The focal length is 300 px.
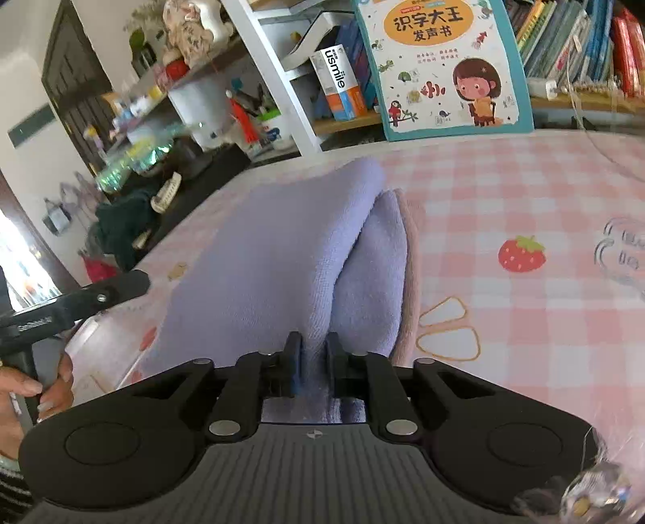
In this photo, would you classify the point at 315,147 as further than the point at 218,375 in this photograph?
Yes

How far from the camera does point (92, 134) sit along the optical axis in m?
1.424

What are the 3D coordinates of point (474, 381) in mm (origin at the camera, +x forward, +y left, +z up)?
(70, -44, -31)

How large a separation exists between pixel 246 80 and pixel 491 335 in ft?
3.158

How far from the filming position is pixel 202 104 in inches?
30.24

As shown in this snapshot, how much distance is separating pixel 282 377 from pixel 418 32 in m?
0.478

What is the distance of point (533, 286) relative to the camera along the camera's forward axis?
0.154 m

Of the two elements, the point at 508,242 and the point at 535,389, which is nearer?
the point at 535,389

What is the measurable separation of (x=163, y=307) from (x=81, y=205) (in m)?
2.362

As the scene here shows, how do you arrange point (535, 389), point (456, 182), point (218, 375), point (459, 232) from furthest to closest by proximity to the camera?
point (456, 182) → point (459, 232) → point (535, 389) → point (218, 375)

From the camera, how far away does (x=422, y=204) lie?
27.4 centimetres

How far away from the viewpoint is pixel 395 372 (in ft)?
0.267

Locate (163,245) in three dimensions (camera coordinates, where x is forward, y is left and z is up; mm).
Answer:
(506, 275, 43)

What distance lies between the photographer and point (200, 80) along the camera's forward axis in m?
0.747

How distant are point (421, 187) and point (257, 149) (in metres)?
0.543

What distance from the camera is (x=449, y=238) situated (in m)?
0.222

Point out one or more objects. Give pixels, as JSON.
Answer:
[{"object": "lavender cloth", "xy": [273, 257]}]

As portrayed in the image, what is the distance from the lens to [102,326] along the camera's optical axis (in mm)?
368
